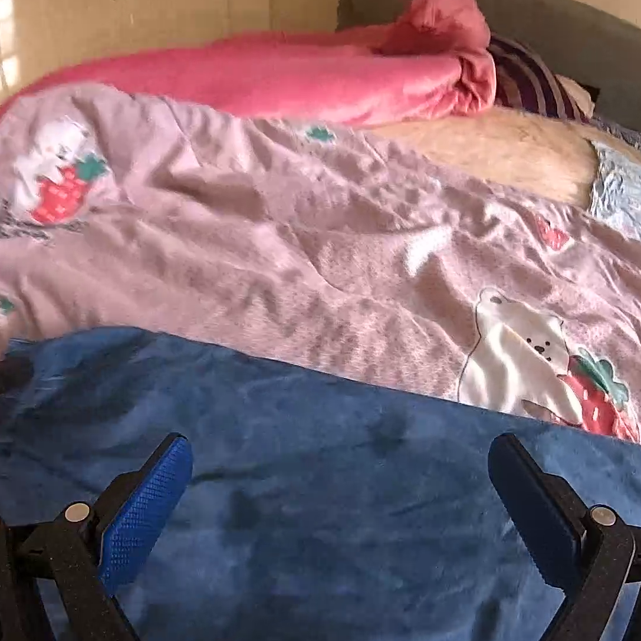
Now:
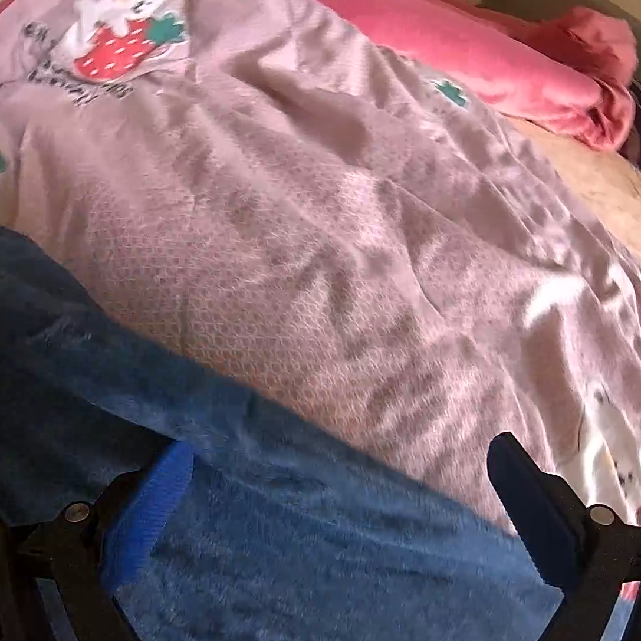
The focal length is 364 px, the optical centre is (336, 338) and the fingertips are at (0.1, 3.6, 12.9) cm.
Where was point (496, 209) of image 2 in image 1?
[365, 209]
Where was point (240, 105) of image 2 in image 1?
[170, 210]
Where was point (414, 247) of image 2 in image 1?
[314, 258]
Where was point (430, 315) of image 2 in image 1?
[334, 293]
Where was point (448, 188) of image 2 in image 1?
[329, 209]
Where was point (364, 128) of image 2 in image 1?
[258, 193]
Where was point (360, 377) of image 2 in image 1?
[298, 343]
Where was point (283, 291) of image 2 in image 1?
[237, 313]
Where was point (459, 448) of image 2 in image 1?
[378, 362]
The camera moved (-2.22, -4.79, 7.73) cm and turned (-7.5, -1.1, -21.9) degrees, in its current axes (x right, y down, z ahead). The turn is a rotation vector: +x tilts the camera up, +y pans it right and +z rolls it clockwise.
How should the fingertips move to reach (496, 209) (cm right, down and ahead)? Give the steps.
In image 1: (365, 209)
Lens distortion: too large to triangulate
Depth ~ 20.0 cm
Right of the camera ~ 9.9 cm
Down from the camera ~ -8.0 cm
From the fingertips = (right, down, depth) - fingertips = (9.9, -8.0, 20.0) - (0.1, 3.6, 12.9) = (9.8, -11.6, 7.1) cm
Is that point where the fingertips would close? no
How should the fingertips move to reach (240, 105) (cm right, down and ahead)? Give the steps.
In image 1: (170, 210)
Lens distortion: too large to triangulate
Depth ~ 21.5 cm
Right of the camera ~ -6.8 cm
Down from the camera ~ -16.6 cm
From the fingertips = (right, down, depth) - fingertips = (-6.8, -16.6, 21.5) - (0.1, 3.6, 12.9) = (-6.9, -20.2, 8.6) cm
Is that point where the fingertips would close? no
